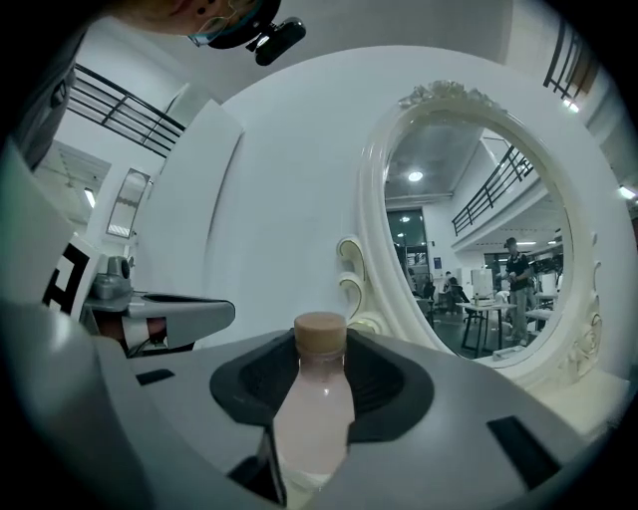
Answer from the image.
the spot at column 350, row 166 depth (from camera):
320 mm
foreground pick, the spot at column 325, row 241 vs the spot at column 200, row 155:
the spot at column 325, row 241
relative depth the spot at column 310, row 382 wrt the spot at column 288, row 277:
-244 mm
